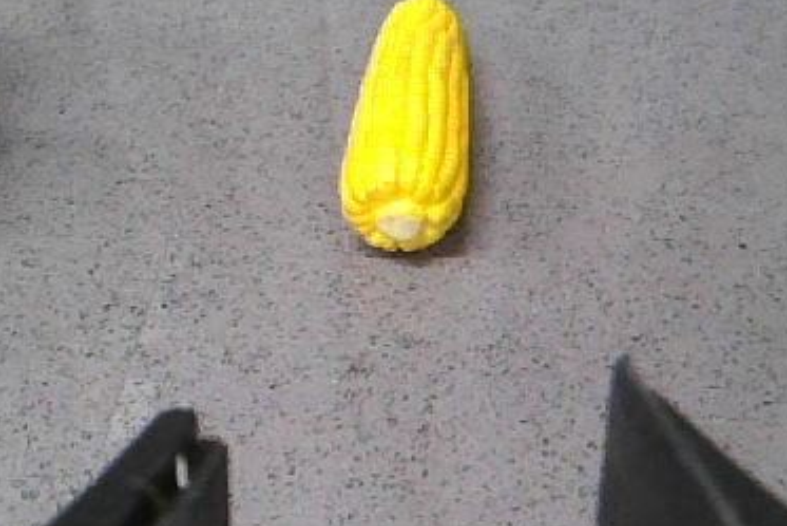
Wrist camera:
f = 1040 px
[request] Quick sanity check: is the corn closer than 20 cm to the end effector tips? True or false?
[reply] False
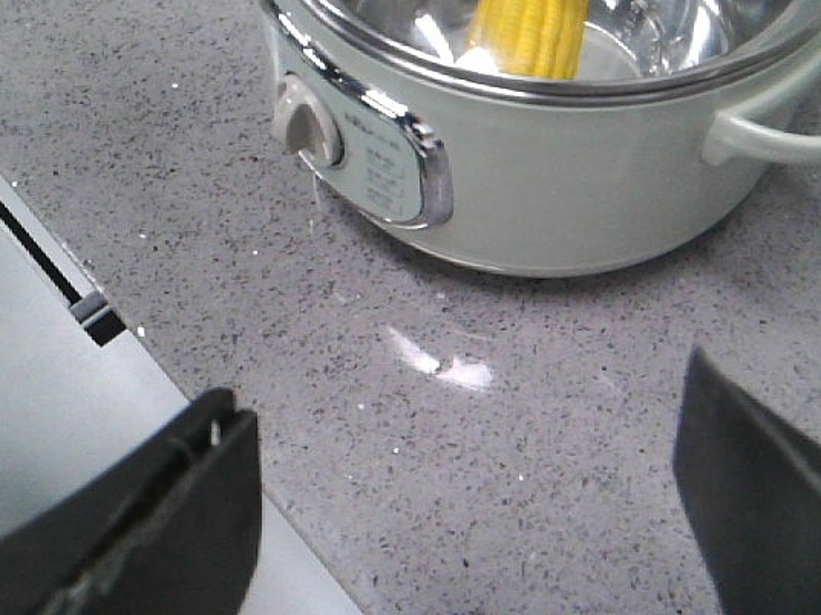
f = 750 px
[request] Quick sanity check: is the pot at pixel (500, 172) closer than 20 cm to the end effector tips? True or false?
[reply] True
